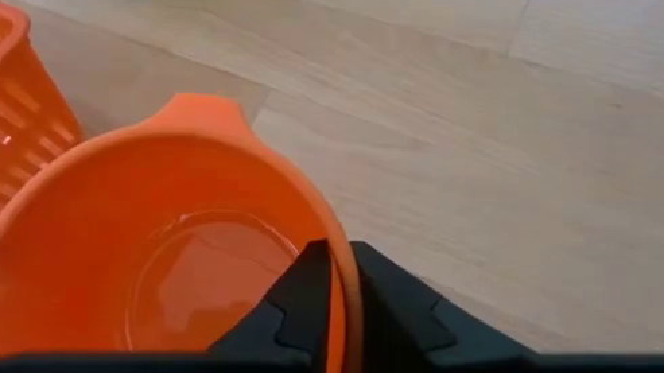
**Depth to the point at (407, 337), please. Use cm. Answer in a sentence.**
Seen from the camera, the point at (407, 337) lies at a depth of 6.7 cm.

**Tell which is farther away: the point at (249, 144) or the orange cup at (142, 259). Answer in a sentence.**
Of the point at (249, 144) and the orange cup at (142, 259), the more distant from the viewpoint is the orange cup at (142, 259).

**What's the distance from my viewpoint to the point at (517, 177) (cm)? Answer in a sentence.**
The camera sees the point at (517, 177) at a depth of 15.5 cm.

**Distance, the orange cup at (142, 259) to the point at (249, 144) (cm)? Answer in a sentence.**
The orange cup at (142, 259) and the point at (249, 144) are 5.3 cm apart.

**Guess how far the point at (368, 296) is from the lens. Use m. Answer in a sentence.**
From where the picture was taken, the point at (368, 296) is about 0.087 m away.

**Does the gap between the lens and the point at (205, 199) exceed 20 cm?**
no

